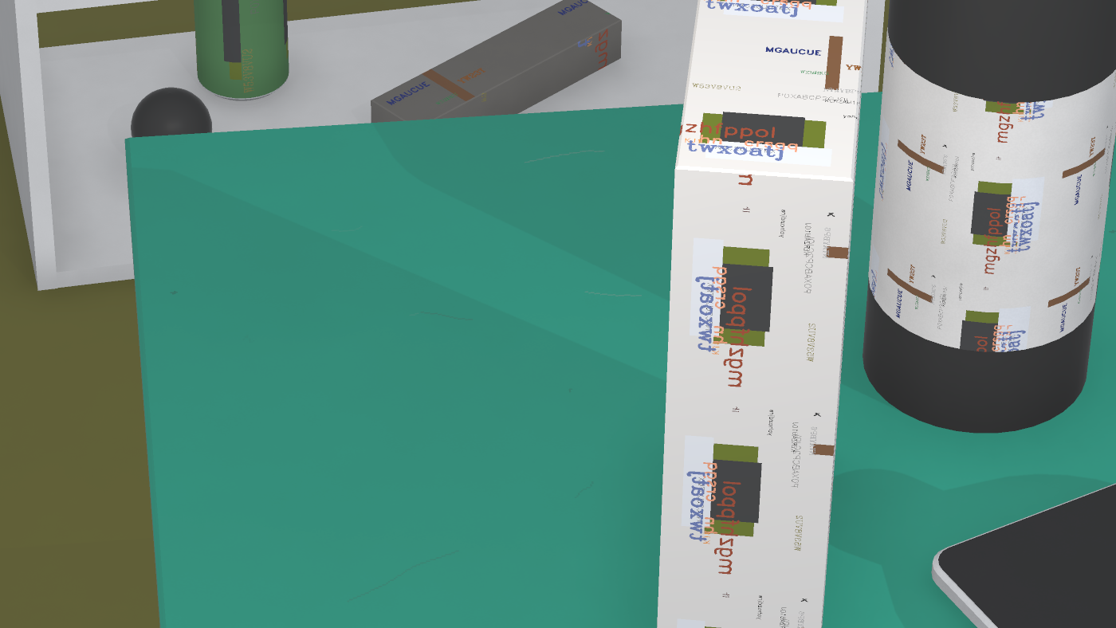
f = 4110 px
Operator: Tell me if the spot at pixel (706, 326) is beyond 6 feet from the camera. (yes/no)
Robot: no
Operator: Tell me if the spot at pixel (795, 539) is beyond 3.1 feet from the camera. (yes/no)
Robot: yes
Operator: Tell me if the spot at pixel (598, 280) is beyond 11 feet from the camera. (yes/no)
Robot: no
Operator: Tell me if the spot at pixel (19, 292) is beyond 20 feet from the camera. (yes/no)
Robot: no
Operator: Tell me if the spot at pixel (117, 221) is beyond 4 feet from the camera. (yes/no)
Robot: yes
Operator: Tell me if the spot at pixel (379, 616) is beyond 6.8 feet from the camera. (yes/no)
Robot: no
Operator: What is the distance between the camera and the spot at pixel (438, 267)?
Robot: approximately 5.4 feet
